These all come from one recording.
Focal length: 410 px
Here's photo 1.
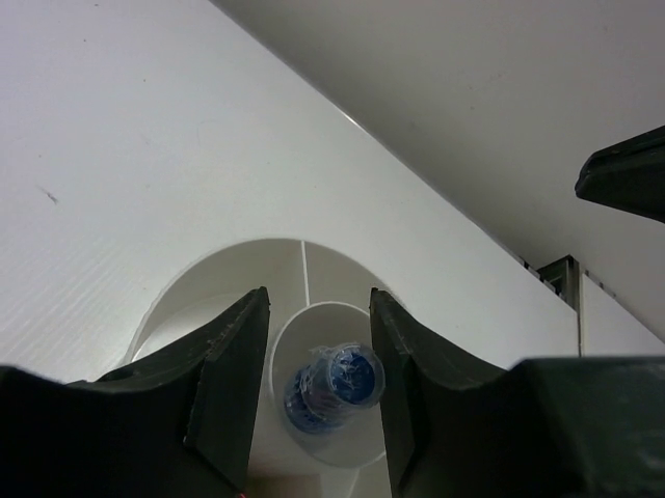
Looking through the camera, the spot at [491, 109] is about 45.0 centimetres away.
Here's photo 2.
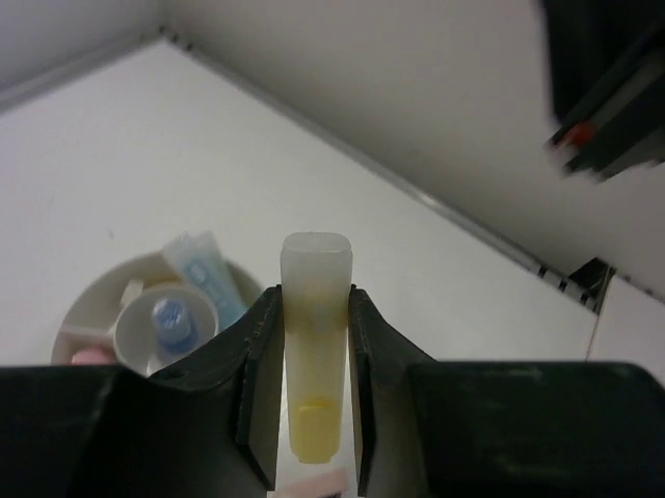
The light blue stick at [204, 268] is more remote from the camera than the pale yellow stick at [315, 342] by 13.5 centimetres.
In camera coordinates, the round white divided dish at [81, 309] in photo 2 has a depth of 27.8 centimetres.
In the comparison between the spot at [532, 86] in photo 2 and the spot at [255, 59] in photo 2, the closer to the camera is the spot at [532, 86] in photo 2.
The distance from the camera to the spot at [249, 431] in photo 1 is 12.2 centimetres.
